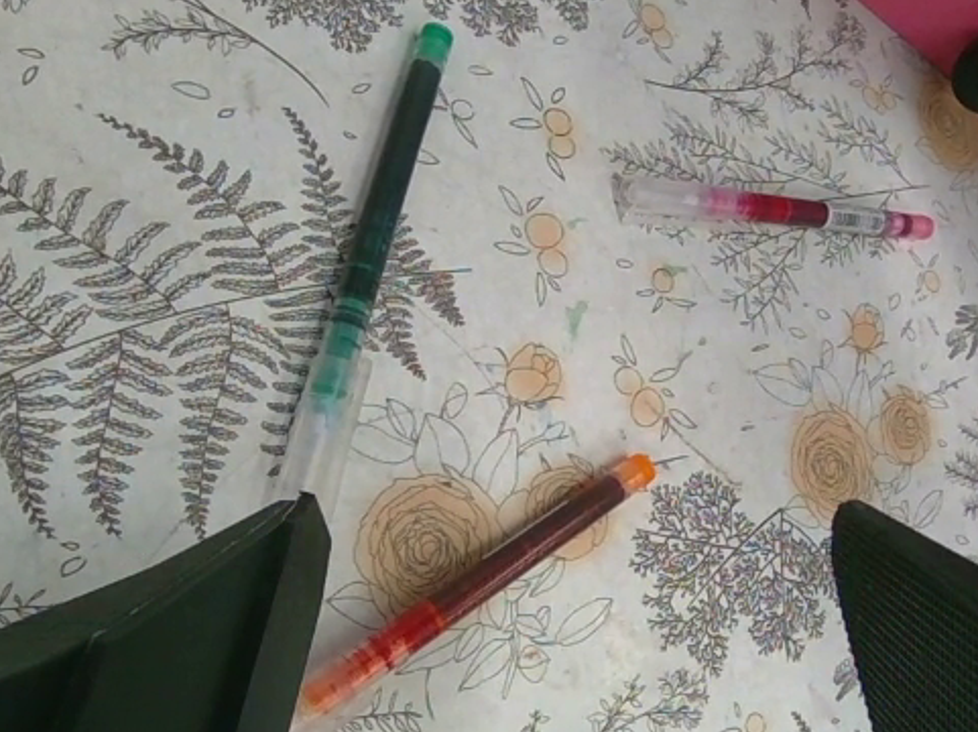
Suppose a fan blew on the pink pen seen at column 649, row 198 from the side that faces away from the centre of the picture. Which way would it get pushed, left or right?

Left

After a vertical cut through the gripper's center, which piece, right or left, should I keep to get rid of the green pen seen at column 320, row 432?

Right

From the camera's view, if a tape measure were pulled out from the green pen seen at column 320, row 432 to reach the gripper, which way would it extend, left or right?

Right

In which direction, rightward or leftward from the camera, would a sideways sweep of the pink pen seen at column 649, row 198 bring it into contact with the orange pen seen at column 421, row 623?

Leftward

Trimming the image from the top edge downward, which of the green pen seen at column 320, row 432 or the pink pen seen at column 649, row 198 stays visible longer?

The green pen

